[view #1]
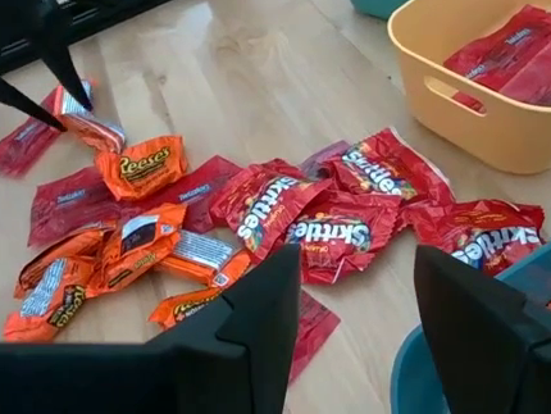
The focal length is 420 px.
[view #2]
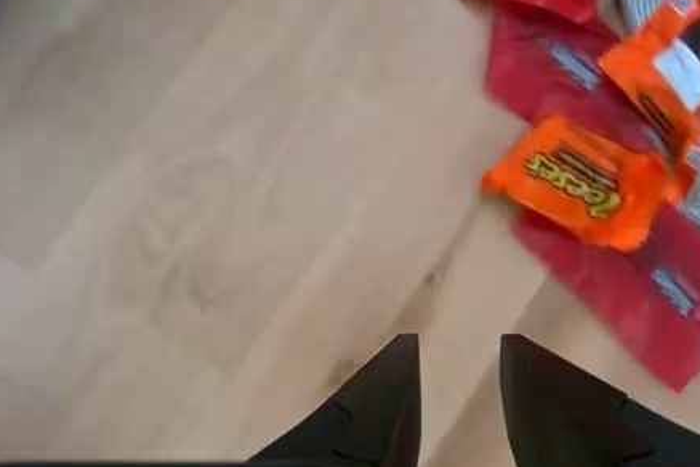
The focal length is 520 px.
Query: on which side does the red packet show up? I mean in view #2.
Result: right
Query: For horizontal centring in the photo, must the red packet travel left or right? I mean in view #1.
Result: right
